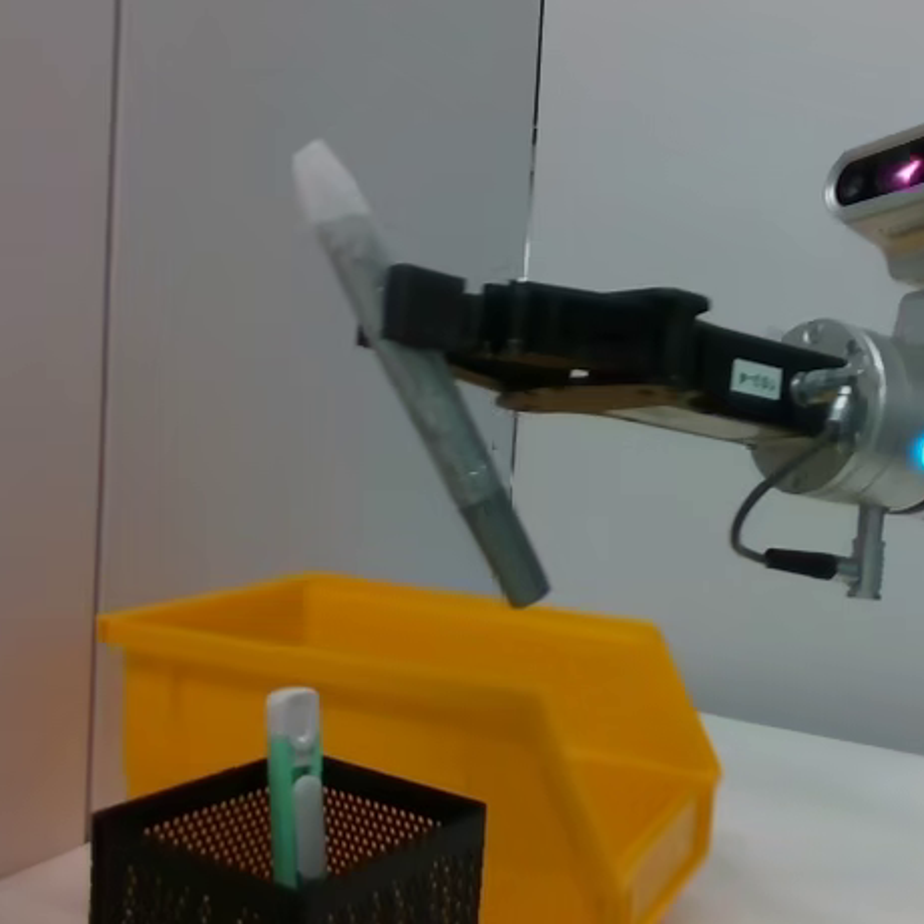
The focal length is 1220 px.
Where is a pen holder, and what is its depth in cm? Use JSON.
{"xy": [185, 892], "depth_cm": 29.0}
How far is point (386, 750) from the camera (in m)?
0.439
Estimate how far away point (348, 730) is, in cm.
44.4
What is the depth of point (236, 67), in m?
0.600
